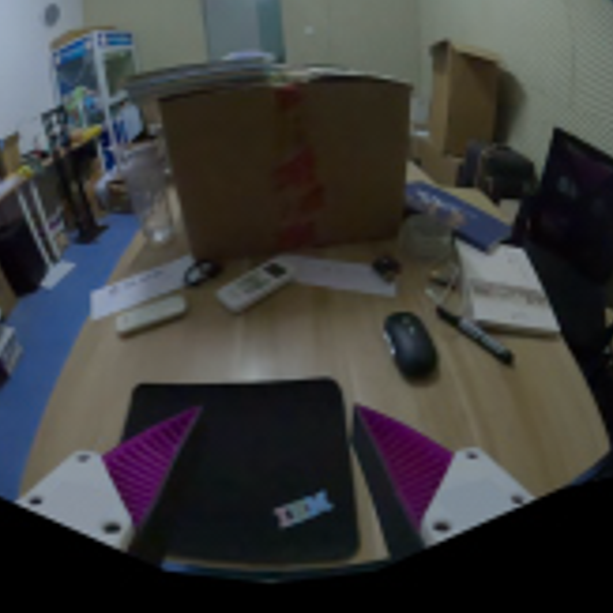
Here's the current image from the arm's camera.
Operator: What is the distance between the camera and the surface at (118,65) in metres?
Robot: 2.31 m
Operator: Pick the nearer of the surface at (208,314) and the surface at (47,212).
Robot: the surface at (208,314)
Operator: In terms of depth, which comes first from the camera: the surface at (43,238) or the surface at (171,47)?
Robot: the surface at (43,238)
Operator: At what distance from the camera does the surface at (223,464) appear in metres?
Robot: 0.31 m
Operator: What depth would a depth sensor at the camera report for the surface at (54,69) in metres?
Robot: 1.86 m
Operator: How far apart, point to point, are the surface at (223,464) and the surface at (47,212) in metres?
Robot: 2.79 m
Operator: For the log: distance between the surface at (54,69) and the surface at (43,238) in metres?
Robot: 2.00 m
